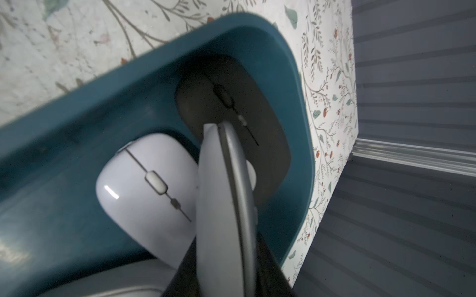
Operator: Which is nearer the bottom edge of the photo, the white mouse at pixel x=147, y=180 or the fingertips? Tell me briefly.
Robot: The fingertips are nearer the bottom of the photo than the white mouse at pixel x=147, y=180.
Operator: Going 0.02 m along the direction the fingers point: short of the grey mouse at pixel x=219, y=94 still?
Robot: Yes
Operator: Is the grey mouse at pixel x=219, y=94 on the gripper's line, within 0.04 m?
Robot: No
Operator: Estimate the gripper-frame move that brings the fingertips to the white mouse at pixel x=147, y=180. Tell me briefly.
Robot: You'd move 0.049 m left, 0.028 m up and 0.015 m forward.
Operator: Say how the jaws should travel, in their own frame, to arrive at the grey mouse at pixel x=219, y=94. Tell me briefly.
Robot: It's 0.008 m left, 0.070 m up and 0.036 m forward.
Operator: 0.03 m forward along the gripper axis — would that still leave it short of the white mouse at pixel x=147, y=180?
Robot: No
